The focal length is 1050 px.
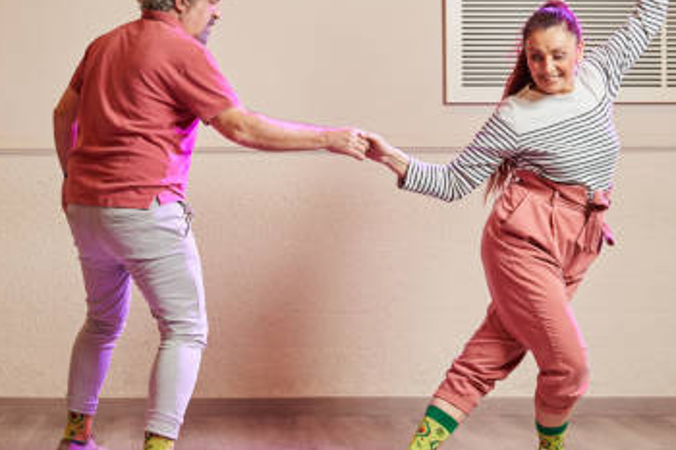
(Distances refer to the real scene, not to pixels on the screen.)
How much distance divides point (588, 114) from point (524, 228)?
1.09ft

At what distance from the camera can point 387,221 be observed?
380 centimetres

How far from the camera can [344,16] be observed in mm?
3768

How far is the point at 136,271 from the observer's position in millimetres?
2708

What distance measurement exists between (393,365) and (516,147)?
1.42 m

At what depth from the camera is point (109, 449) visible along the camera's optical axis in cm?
328

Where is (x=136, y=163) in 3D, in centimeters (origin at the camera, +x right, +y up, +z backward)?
(-50, 16, -266)

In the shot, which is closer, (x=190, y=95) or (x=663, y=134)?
(x=190, y=95)

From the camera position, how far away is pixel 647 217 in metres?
3.77

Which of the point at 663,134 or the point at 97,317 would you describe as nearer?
the point at 97,317

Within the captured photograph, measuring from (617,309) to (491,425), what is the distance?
645 mm

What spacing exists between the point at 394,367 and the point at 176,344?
4.14 feet

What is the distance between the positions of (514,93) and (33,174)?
6.23ft

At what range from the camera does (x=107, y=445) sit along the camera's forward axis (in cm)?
333

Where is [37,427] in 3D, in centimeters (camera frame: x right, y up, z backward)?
(-99, -67, -359)

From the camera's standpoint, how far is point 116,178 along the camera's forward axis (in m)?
2.65

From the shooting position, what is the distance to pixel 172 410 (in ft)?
8.91

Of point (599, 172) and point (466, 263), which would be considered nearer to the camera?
point (599, 172)

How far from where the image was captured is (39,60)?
3.80 meters

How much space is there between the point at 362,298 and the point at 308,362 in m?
0.30

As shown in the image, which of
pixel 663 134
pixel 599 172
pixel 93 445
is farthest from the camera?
pixel 663 134

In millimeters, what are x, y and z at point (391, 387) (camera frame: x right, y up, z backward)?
(192, -580, -3793)

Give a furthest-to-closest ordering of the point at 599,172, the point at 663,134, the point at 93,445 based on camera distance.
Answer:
the point at 663,134 → the point at 93,445 → the point at 599,172
